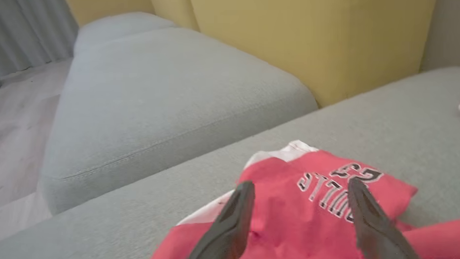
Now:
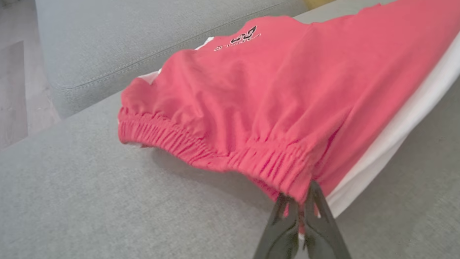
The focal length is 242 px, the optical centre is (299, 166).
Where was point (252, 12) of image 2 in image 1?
[255, 107]
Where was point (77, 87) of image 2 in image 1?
[62, 179]
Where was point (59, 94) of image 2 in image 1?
[45, 183]
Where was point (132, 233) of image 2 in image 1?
out of view
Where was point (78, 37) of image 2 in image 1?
[81, 122]
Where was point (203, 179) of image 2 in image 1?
out of view
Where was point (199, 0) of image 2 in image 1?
[205, 93]
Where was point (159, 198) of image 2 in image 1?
out of view
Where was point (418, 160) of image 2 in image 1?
out of view
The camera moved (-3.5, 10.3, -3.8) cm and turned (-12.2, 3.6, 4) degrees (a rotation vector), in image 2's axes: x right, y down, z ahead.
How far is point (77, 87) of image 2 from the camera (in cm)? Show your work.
Same point in image 1: (62, 179)
Lens distortion: too large to triangulate
Depth by eye ≈ 38.3 cm
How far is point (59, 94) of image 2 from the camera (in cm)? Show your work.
Same point in image 1: (45, 183)
Lens distortion: too large to triangulate
Depth by eye ≈ 39.1 cm
